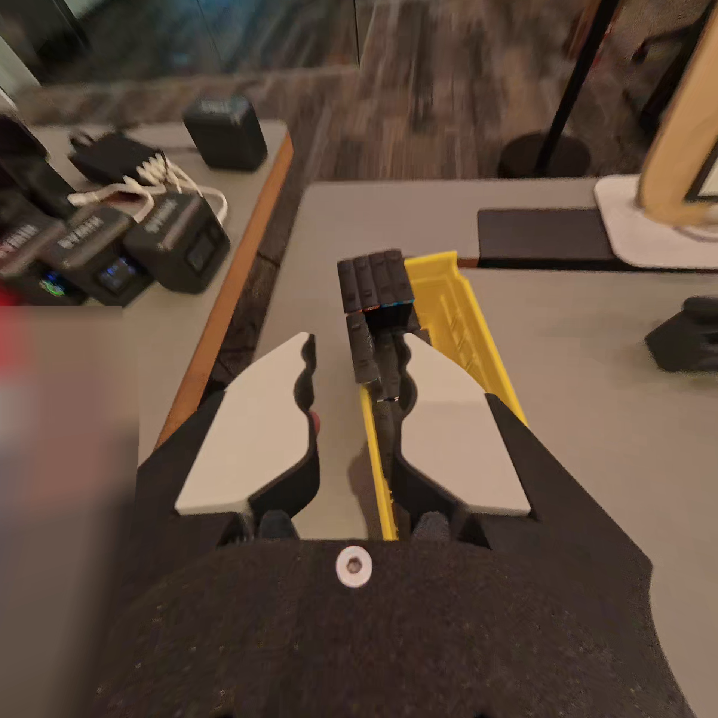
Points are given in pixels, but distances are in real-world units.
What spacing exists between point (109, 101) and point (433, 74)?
239.2cm

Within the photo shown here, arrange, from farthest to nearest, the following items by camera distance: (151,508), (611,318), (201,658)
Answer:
(611,318), (151,508), (201,658)

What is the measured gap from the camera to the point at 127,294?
0.29 meters

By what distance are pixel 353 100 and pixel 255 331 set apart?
1.76 meters

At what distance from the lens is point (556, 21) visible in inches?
84.27

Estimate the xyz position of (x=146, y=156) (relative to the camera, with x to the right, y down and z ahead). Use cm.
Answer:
(-26.4, -25.2, 37.4)

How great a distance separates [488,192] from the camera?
17.76 inches

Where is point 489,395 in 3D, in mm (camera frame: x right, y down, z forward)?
(40, 11, 93)

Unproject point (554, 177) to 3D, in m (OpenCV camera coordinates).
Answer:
(0.844, -0.781, 1.299)

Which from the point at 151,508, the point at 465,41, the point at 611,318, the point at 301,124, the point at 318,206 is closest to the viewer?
the point at 151,508

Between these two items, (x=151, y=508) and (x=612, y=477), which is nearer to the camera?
(x=151, y=508)

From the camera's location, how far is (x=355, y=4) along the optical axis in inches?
105.64

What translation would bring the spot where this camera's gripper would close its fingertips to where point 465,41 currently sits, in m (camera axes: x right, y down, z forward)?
(0.760, -2.254, 2.006)

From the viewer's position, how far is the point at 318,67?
220.0 cm

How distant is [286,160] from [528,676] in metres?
0.51

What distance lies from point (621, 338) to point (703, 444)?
0.385 ft

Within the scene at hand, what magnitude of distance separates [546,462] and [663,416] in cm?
33.0

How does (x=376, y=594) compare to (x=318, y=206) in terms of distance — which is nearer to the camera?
(x=376, y=594)

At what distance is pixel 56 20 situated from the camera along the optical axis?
263.9 cm

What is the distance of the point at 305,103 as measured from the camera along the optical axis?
1980 mm

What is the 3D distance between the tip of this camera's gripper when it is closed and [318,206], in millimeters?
412

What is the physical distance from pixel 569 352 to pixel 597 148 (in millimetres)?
1807

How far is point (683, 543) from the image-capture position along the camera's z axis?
0.24 metres

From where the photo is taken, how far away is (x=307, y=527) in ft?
0.91

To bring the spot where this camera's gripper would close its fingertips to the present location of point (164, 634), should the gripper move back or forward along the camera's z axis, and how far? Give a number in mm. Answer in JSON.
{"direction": "back", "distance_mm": 102}

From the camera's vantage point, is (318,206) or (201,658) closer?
(201,658)

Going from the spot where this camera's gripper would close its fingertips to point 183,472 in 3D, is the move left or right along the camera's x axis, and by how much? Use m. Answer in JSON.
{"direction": "left", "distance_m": 0.038}
